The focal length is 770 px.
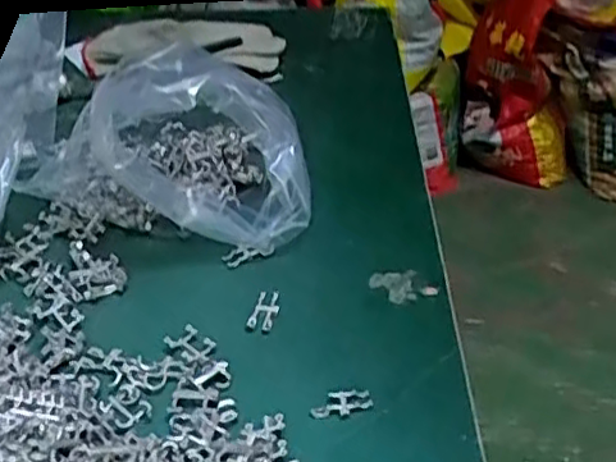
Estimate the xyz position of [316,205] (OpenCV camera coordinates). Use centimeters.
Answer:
(0.7, -1.9, 56.6)

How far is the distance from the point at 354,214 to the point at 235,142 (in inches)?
4.25

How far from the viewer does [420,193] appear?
58.4 centimetres

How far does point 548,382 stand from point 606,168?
2.276 ft

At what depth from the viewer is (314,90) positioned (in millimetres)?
742

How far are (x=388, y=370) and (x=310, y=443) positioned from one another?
7.0cm

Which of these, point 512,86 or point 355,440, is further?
point 512,86

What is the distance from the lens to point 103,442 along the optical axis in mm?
411

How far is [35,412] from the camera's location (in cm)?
42.4

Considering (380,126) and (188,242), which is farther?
(380,126)

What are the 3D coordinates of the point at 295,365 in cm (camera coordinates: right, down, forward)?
(-0.8, 8.1, 46.5)

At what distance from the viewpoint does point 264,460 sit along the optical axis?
1.322 feet

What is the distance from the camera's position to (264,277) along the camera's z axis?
20.50 inches

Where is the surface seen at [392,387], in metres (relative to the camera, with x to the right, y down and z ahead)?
(0.050, 0.092, 0.450)

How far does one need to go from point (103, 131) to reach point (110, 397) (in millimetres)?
160

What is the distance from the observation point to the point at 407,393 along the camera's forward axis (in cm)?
44.7

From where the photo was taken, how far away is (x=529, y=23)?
1653mm

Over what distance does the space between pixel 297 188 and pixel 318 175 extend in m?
0.070

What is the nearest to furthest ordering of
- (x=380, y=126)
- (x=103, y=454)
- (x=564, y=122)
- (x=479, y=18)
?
(x=103, y=454) < (x=380, y=126) < (x=479, y=18) < (x=564, y=122)

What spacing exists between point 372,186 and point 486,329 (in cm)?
94.0

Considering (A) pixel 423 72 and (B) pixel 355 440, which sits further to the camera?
(A) pixel 423 72

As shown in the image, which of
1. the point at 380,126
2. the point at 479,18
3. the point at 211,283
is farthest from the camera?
the point at 479,18

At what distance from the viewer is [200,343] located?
1.556 ft
